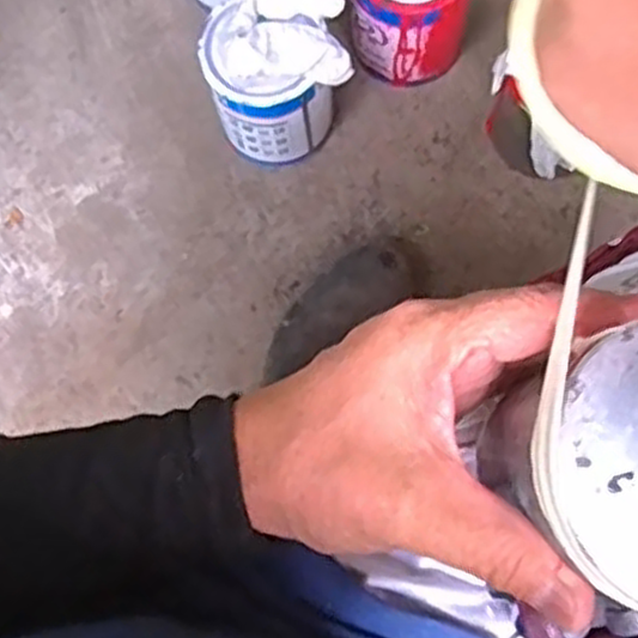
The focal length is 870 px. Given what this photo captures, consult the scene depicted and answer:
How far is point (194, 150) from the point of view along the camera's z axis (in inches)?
32.56

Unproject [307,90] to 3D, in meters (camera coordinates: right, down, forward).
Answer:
(-0.010, -0.187, 0.703)

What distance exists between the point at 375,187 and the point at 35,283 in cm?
32.5

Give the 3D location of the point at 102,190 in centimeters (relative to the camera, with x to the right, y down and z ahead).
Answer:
(-20.4, -12.1, 81.6)

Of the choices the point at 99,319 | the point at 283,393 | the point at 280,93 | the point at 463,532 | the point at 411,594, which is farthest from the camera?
the point at 99,319

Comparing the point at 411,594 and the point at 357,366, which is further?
the point at 411,594

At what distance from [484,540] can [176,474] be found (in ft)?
0.328

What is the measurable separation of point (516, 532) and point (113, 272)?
0.599 metres

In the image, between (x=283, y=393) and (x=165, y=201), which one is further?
(x=165, y=201)

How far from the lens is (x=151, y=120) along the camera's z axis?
841mm

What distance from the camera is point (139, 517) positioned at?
0.962ft

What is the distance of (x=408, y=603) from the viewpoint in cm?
36.5

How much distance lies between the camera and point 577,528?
23.0cm

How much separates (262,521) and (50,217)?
59.4cm

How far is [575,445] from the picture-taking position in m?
0.232

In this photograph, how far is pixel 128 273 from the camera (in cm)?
79.6

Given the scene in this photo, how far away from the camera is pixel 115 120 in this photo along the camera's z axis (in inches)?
33.08

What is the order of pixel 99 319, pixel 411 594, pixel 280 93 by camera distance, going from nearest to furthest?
pixel 411 594 → pixel 280 93 → pixel 99 319

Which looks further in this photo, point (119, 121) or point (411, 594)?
point (119, 121)

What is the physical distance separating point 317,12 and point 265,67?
0.074 meters

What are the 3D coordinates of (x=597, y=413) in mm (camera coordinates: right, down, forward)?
(74, 25, 233)

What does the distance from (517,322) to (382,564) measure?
14.6 cm

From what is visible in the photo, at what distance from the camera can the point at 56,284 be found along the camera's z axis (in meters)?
0.797
